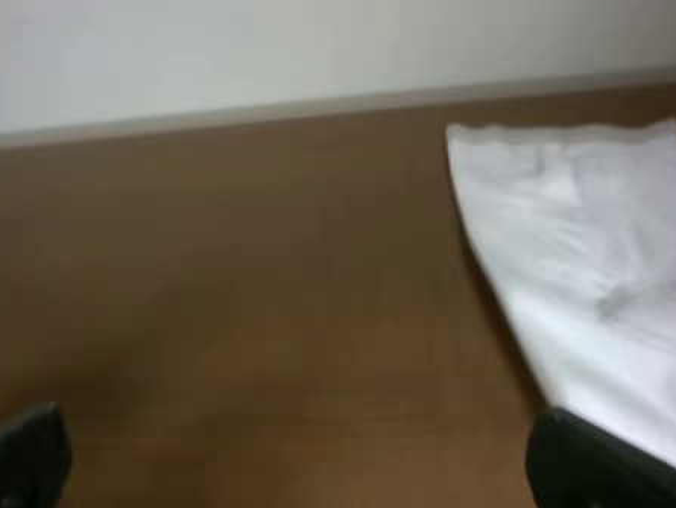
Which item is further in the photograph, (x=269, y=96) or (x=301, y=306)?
(x=269, y=96)

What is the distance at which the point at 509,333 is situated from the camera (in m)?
0.335

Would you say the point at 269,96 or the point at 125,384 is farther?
the point at 269,96

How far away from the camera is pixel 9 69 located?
1.772 ft

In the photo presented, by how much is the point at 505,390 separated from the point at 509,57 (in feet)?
1.341

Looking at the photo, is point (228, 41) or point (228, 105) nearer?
point (228, 41)

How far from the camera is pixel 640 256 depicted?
1.228ft

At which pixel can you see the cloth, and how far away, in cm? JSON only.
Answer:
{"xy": [609, 341], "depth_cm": 32.1}

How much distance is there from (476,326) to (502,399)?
55mm

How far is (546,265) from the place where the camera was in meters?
0.369

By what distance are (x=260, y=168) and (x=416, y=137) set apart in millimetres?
166

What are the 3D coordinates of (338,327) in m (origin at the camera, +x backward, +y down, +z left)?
(-0.347, 0.052, 0.001)

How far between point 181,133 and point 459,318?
0.393 m

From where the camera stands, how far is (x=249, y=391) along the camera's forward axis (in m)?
0.315

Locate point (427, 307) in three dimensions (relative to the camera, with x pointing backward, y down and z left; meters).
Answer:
(-0.355, 0.038, -0.063)

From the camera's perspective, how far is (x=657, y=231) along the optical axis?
1.278 ft

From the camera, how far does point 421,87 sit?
0.586 metres

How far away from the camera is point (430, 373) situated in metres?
0.317
